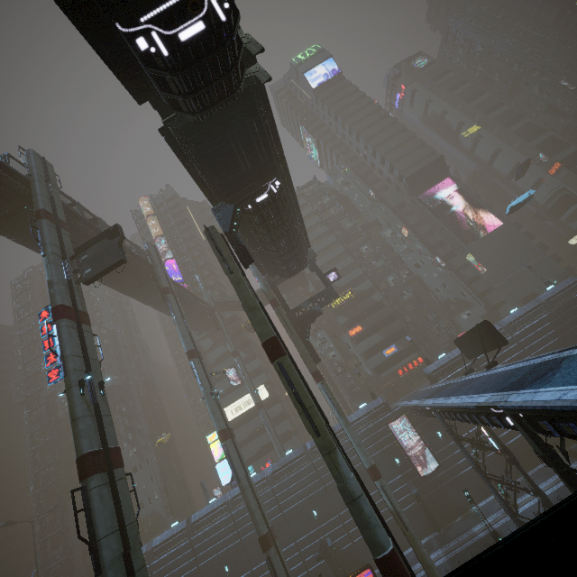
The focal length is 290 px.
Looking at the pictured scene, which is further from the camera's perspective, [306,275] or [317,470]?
[306,275]

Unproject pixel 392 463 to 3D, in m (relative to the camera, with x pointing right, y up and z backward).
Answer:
(12.52, -21.08, -34.69)

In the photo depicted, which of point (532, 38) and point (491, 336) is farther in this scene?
point (532, 38)

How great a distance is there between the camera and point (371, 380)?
5016 centimetres

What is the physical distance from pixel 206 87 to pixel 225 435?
27519mm

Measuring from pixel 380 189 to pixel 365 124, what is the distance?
15.1m

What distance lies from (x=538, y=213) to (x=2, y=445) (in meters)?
139

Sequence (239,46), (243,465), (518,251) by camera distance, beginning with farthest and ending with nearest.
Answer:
(518,251) > (243,465) > (239,46)

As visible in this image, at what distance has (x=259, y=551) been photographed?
34.3m

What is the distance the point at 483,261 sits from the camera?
51.9 m

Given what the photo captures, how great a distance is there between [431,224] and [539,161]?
104 feet

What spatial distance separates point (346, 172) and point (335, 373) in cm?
4575

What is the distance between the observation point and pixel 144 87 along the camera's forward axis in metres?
11.8

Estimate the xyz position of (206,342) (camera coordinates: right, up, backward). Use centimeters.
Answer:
(-1647, -1083, -5825)

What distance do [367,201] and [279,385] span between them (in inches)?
1749

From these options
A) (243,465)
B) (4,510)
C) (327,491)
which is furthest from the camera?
(4,510)

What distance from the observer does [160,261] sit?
38344mm

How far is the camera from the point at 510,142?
6825 cm

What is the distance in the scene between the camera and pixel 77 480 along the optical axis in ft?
184

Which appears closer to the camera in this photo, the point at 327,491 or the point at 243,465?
the point at 243,465

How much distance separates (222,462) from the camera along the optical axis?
27406 mm

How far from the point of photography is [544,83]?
68.7 meters

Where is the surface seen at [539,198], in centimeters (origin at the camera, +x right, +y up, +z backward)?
(5766, 2060, -6625)
